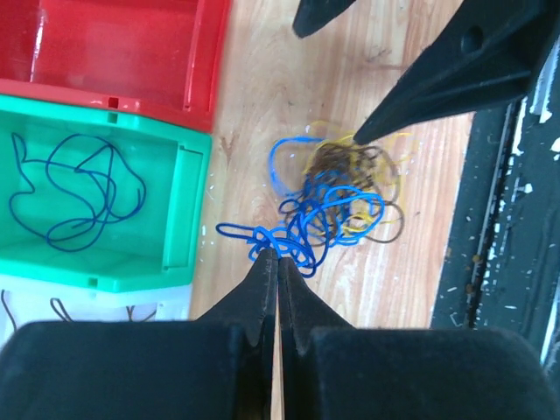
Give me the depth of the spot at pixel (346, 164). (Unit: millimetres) 317
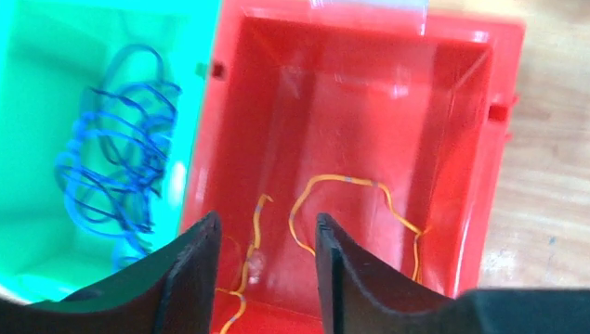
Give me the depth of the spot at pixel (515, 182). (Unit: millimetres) 219
